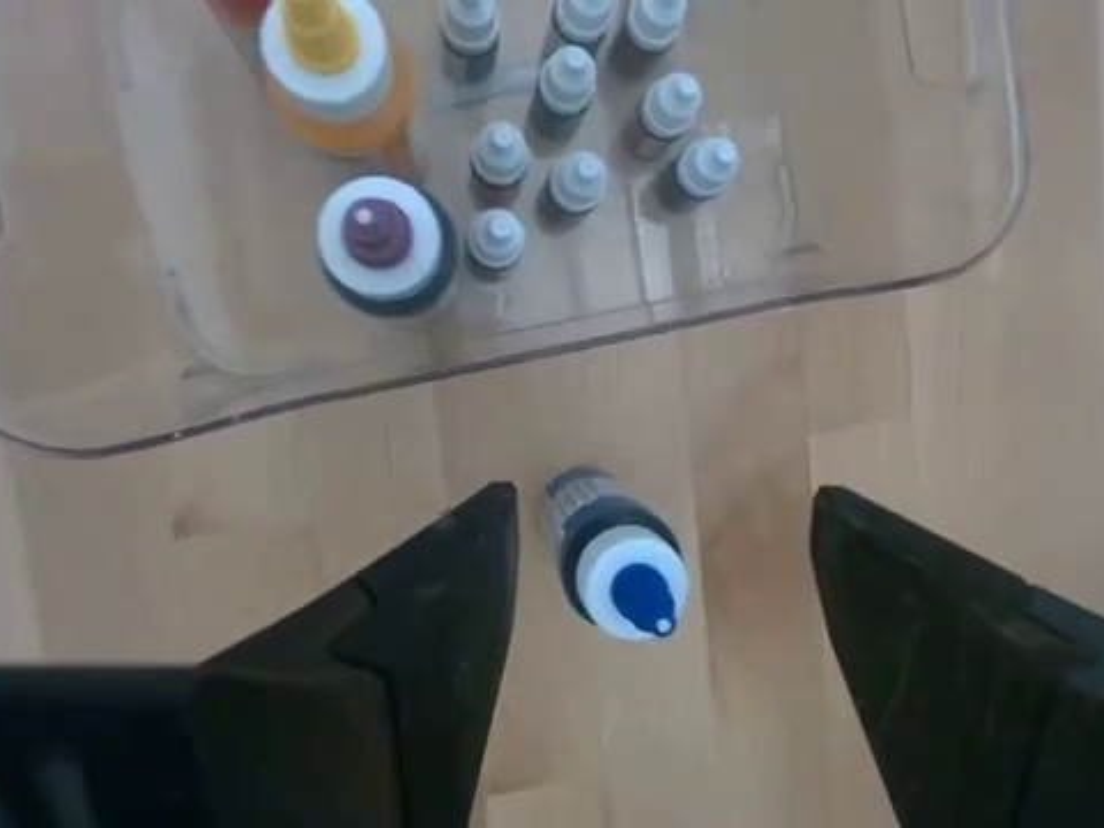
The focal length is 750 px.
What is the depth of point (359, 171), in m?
0.258
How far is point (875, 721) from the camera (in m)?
0.090
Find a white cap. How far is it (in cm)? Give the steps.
Pixel: (502, 152)
Edge pixels: (480, 133), (522, 176)
Size in the image = sqrt((522 - 480)**2 + (176 - 133)**2) = 60 px
Actual size ~ 1.8 cm
Depth = focal length * actual size / size in the image = 750 * 1.8 / 60 = 22.5 cm
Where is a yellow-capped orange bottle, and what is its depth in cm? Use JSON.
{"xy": [339, 65], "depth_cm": 16.3}
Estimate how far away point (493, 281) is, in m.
0.270
